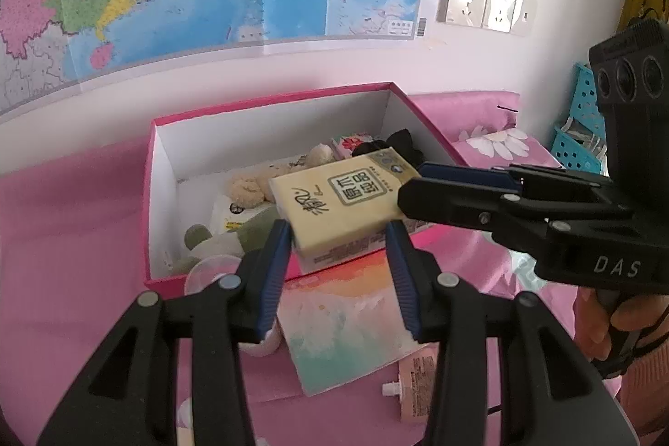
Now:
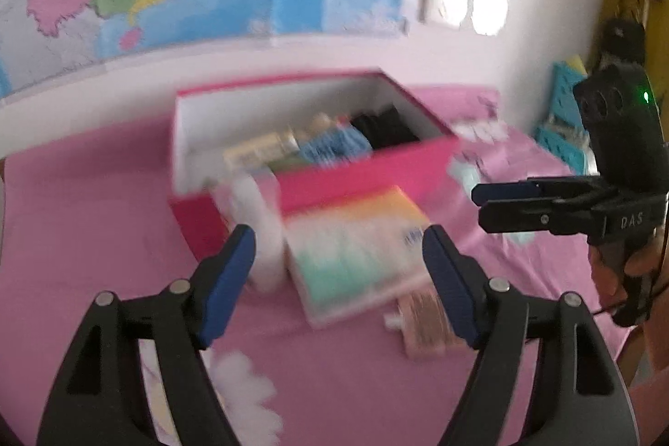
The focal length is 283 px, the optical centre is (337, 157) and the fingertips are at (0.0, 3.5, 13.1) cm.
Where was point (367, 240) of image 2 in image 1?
[365, 321]
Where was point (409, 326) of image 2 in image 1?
[407, 393]
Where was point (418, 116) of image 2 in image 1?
[425, 134]
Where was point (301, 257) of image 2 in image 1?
[292, 340]
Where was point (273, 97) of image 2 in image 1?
[266, 117]
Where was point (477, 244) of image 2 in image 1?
[490, 291]
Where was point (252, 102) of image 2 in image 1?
[242, 124]
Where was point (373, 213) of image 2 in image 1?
[372, 285]
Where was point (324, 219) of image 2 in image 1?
[319, 291]
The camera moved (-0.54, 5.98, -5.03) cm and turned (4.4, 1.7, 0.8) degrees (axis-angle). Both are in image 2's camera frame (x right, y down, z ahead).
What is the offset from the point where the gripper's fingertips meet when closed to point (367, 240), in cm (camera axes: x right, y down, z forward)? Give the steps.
Same point in image 1: (365, 321)
Lens distortion: too large to triangulate
Depth ≈ 21.1 cm
Right of the camera ≈ 2.2 cm
Down from the camera ≈ 6.4 cm
Offset = (right, down, depth) − fingertips = (2.2, 6.4, 21.1) − (0.0, 3.5, 13.1) = (2.2, 2.9, 8.0) cm
Between the fingers? no
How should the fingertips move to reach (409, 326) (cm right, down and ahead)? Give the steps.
Same point in image 1: (407, 393)
Lens distortion: too large to triangulate
Depth ≈ 19.6 cm
Right of the camera ≈ 5.9 cm
Down from the camera ≈ 13.9 cm
Offset = (right, down, depth) − fingertips = (5.9, 13.9, 19.6) − (0.0, 3.5, 13.1) = (5.9, 10.4, 6.5) cm
Between the fingers? no
